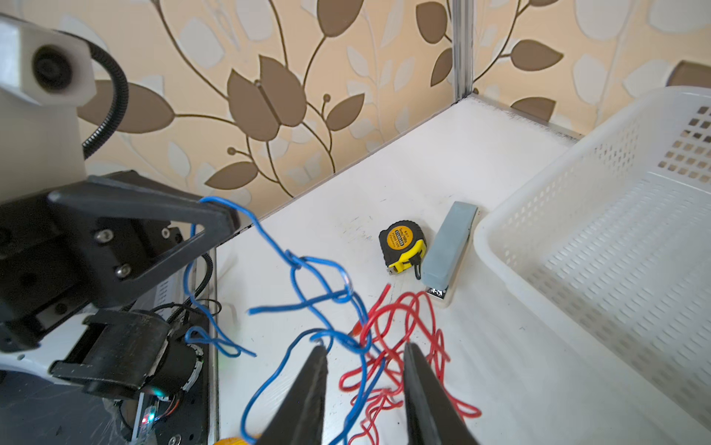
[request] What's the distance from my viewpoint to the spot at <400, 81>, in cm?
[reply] 61.0 cm.
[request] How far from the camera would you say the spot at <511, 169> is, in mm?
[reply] 449 mm.
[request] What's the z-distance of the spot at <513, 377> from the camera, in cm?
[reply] 27.1 cm.
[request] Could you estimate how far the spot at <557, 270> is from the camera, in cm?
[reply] 31.9 cm.
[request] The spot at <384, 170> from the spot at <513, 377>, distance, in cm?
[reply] 39.8 cm.
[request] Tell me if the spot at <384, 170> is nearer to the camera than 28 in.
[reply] Yes.
